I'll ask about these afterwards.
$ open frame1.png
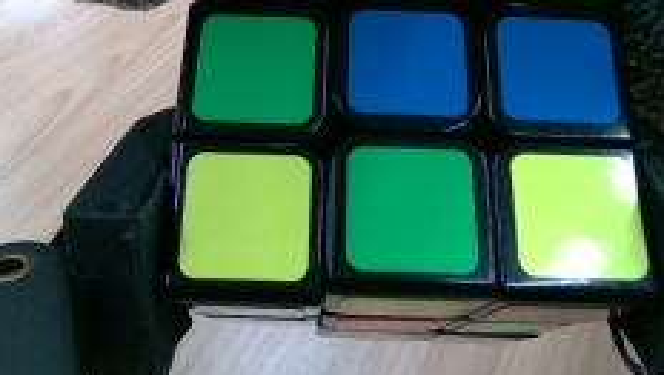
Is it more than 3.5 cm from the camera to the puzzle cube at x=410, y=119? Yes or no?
Yes

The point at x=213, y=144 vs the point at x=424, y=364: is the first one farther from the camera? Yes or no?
No

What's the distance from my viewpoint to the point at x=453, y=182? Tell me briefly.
Approximately 8.1 cm.

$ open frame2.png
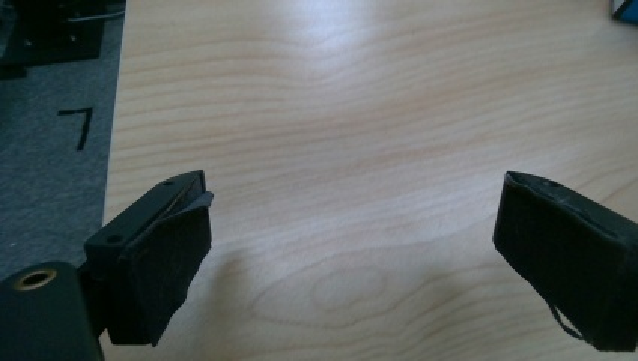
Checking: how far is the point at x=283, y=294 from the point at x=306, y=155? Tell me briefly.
Roughly 5.5 cm in a straight line.

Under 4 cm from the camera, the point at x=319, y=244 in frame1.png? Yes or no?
No

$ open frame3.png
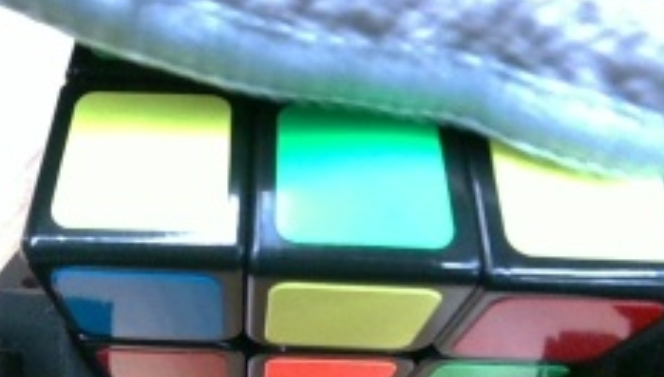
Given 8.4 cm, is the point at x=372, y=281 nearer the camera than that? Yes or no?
Yes

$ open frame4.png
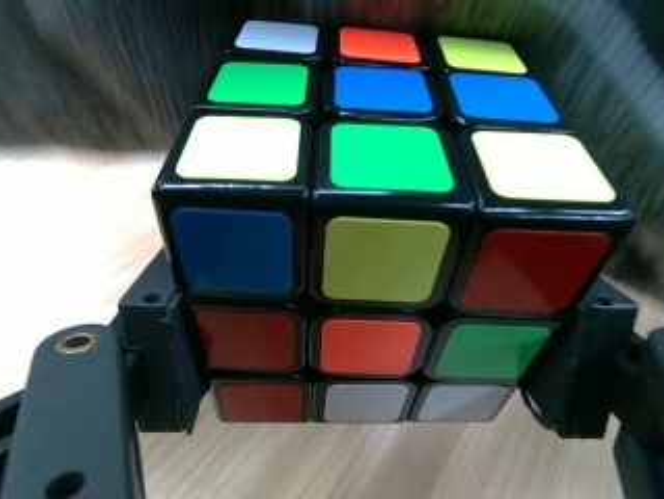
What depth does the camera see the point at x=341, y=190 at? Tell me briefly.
It's about 6.2 cm away.

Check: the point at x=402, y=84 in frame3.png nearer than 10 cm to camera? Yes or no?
Yes

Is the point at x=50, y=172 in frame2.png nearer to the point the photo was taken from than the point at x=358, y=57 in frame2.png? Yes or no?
No

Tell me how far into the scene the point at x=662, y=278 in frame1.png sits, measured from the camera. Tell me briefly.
Approximately 7.9 cm.

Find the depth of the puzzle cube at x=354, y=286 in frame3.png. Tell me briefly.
Somewhere near 6.0 cm.

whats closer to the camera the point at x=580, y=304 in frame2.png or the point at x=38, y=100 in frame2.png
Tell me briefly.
Pretty sure it's the point at x=580, y=304 in frame2.png.

